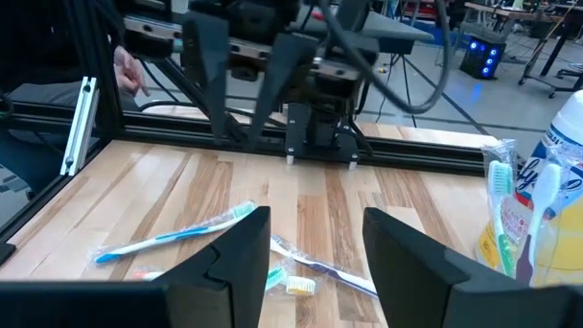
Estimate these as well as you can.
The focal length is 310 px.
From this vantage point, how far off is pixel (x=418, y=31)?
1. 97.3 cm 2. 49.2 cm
1. 97.3 cm
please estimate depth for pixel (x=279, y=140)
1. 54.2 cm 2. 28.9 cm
1. 54.2 cm
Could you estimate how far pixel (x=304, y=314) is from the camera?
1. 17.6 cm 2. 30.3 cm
2. 30.3 cm
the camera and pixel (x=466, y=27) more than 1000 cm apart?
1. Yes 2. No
2. No
